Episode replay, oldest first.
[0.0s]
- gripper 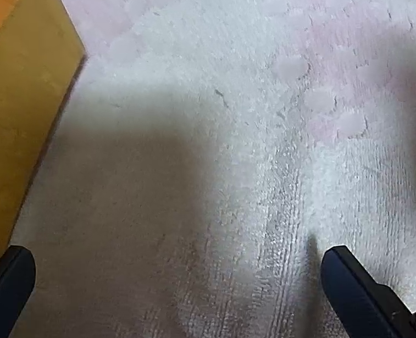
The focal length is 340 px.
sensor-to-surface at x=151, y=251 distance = 130 mm
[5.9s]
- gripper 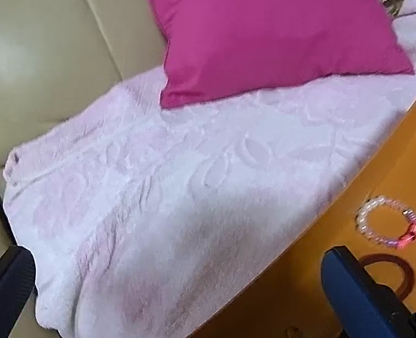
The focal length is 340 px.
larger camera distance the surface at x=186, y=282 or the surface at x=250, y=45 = the surface at x=250, y=45
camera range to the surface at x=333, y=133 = 339 mm
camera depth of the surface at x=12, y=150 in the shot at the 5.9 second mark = 372 mm
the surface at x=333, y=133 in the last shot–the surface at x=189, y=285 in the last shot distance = 215 mm
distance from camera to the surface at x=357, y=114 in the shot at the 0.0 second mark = 156 mm
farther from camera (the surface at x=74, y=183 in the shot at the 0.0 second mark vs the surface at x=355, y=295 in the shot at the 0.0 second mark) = the surface at x=74, y=183 in the shot at the 0.0 second mark
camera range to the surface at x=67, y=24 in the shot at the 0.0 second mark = 151 mm
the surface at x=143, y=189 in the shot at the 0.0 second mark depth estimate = 144 mm
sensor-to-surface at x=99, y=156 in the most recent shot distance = 353 mm
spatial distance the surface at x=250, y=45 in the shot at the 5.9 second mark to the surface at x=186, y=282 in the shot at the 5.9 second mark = 267 mm
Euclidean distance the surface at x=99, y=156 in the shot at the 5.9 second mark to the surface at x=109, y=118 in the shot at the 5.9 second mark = 62 mm
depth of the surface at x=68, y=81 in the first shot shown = 163 mm
